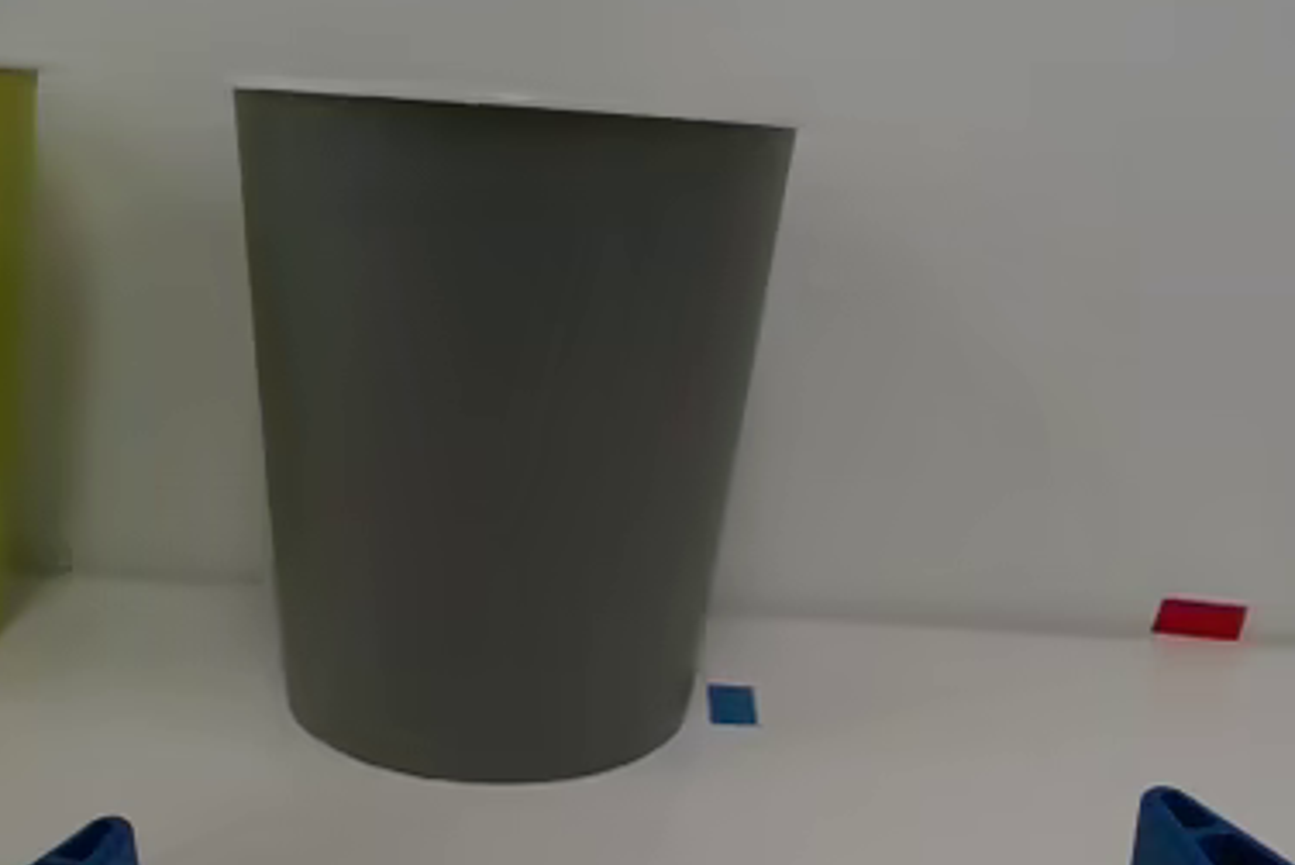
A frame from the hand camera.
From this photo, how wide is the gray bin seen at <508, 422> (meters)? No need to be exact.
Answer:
0.17 meters.
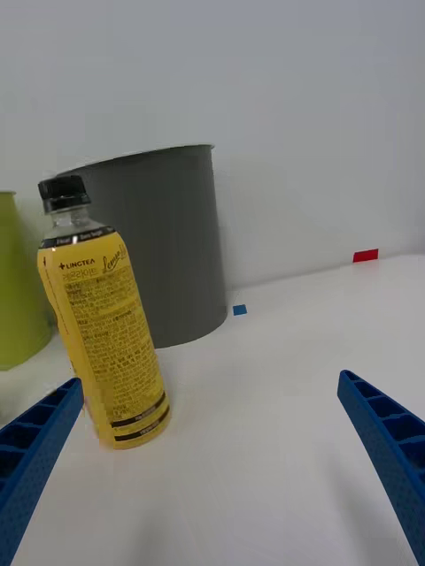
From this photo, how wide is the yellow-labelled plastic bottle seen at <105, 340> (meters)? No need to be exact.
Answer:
0.06 meters.
